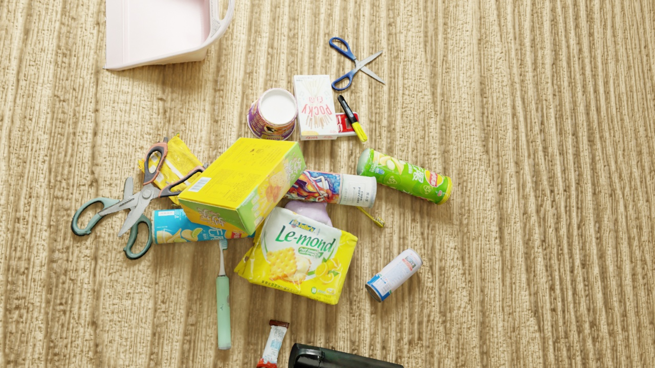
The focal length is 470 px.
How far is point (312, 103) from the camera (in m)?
1.052
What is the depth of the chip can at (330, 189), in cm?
102.3
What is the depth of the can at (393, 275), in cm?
105.4
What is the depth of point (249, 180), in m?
0.882
